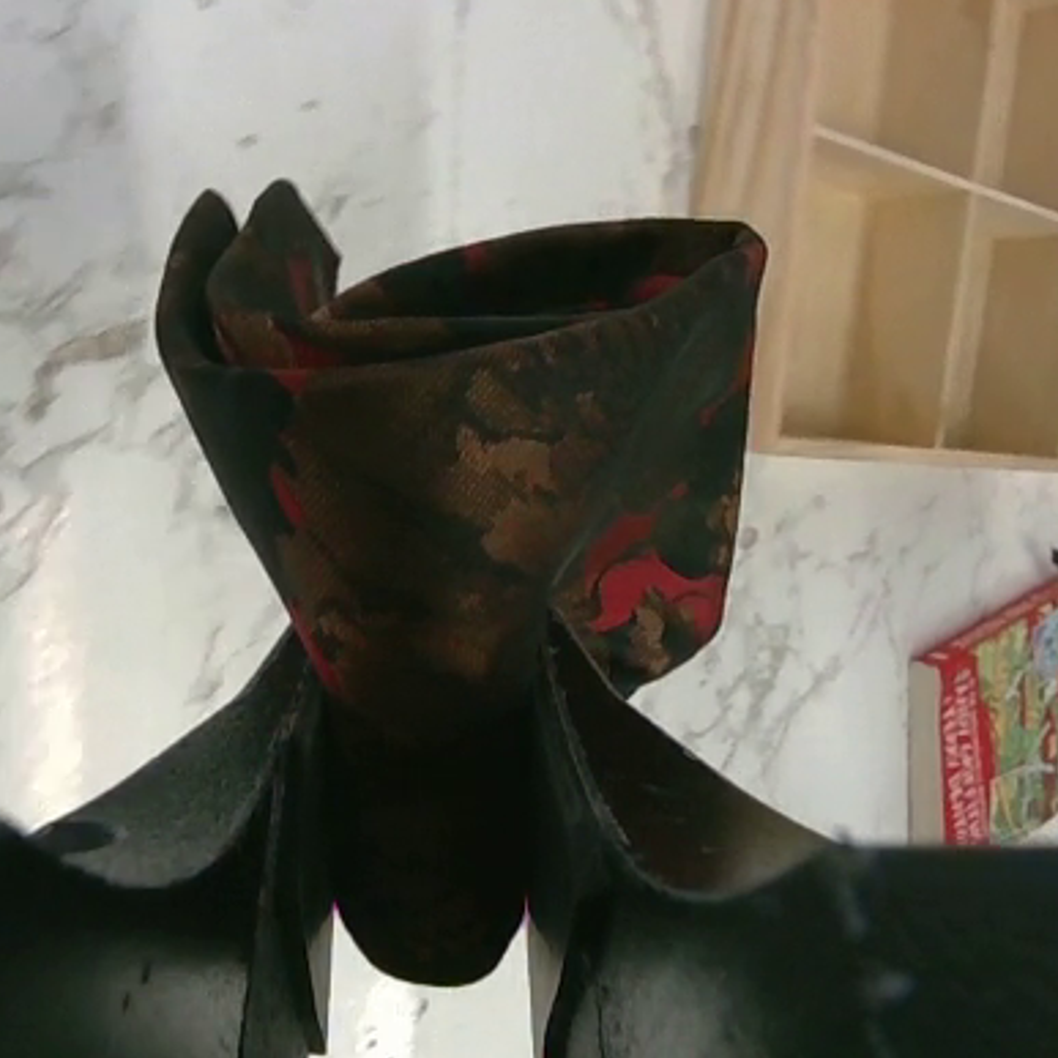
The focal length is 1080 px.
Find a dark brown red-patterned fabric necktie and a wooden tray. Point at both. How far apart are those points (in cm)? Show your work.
Dark brown red-patterned fabric necktie: at (490, 438), depth ≈ 10.6 cm
Wooden tray: at (898, 36), depth ≈ 45.2 cm
Offset across the image ≈ 26.7 cm
Depth offset = 45.2 - 10.6 = 34.6 cm
Total distance = √(offset across the image² + depth offset²) = √(26.7² + 34.6²) = 43.7 cm
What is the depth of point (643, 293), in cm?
13.6
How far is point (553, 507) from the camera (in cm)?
11.2
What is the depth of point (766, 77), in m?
0.376
